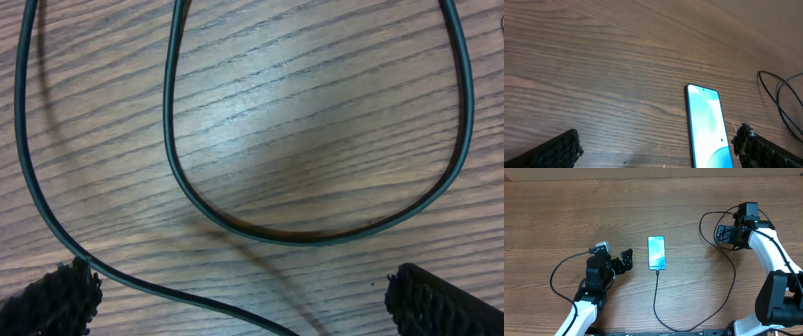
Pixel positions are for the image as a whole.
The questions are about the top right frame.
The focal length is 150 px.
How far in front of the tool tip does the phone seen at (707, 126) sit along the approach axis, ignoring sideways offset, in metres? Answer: Roughly 0.121 metres ahead of the tips.
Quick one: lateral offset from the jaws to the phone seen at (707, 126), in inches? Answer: For the phone seen at (707, 126): 3.4 inches right.
